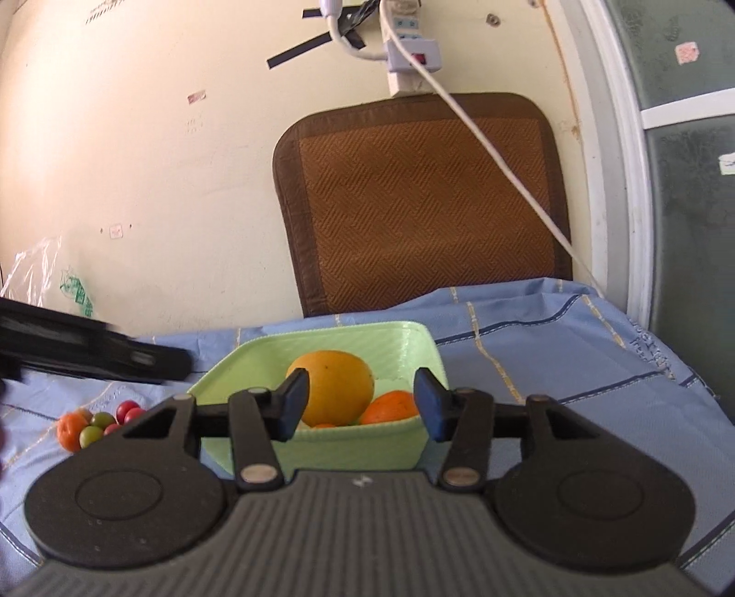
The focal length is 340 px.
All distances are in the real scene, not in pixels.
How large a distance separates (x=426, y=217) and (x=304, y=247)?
0.159 metres

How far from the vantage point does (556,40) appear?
34.7 centimetres

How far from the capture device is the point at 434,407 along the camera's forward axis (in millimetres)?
93

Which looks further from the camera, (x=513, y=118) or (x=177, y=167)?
(x=177, y=167)

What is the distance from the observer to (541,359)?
28.6 centimetres

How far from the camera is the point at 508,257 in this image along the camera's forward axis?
0.423 metres

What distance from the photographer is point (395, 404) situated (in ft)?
0.653

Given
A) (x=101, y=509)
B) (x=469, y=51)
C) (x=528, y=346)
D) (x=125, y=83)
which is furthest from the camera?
(x=125, y=83)

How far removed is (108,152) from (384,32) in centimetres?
48.3

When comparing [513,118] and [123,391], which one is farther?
[513,118]

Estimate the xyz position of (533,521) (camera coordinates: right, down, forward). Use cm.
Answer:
(2.8, 3.7, 4.1)

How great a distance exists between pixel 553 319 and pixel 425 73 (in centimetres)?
31.3

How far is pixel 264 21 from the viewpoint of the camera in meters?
0.378

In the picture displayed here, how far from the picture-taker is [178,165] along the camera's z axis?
43.8cm

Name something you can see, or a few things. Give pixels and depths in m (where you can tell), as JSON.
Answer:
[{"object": "plastic bag", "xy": [51, 276]}, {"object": "orange", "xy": [391, 407], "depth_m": 0.198}, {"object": "basin", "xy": [322, 335], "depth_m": 0.323}, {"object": "yellow fruit", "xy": [336, 386], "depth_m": 0.212}, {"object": "white cable", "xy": [521, 188]}]

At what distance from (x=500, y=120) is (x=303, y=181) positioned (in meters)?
0.266

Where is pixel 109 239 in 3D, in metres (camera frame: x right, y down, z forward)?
(-0.434, -0.093, 0.474)

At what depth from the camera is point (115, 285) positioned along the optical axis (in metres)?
0.493
